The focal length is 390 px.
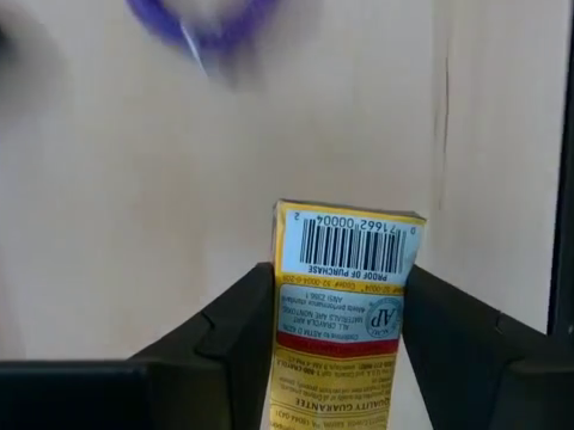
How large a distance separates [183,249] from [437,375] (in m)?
0.10

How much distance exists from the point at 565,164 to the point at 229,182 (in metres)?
0.13

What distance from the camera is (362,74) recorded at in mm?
136

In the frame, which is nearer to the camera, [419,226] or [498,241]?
[419,226]

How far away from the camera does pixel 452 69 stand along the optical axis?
0.448ft

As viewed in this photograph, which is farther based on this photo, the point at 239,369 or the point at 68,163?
the point at 68,163

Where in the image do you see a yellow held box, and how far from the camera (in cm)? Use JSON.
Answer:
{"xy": [349, 239], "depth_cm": 8.8}

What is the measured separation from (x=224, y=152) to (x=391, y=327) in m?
0.08

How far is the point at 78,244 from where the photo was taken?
145mm

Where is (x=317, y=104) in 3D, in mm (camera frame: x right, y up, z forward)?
(11, 39, 138)

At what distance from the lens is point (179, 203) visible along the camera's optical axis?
0.470 ft

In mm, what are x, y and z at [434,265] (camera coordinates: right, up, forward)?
(59, -20, 151)

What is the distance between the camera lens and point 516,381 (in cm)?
5.4

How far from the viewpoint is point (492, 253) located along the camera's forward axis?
151mm

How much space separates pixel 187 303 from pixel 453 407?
10.6 centimetres

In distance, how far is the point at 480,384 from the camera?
2.48 inches

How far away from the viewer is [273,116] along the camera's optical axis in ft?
0.45

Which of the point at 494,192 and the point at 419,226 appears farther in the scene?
the point at 494,192
